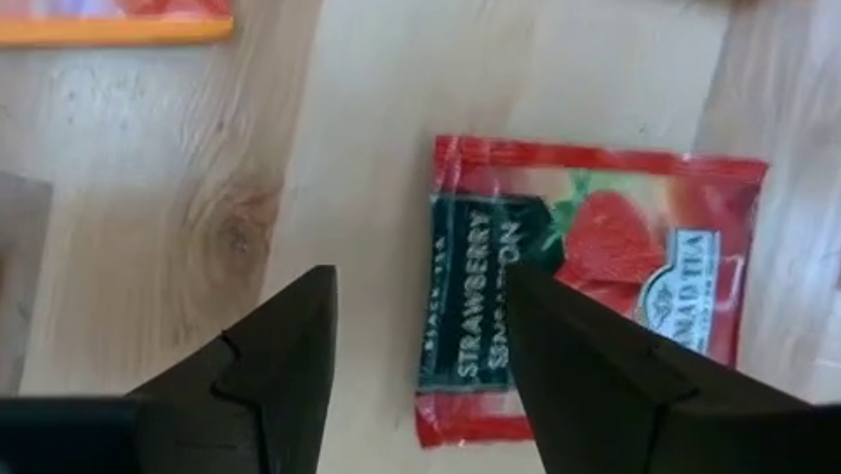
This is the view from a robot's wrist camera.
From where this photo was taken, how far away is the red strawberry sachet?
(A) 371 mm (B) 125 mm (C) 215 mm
(B) 125 mm
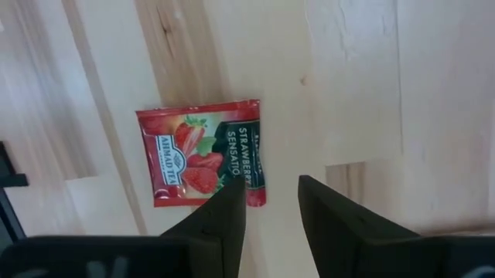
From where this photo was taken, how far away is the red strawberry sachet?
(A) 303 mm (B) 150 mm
(B) 150 mm
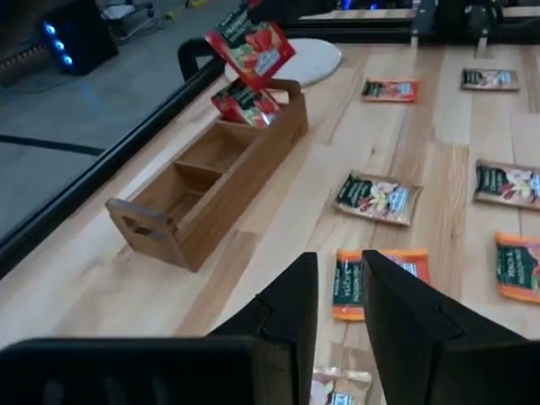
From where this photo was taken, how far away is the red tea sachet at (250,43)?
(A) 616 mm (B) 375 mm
(B) 375 mm
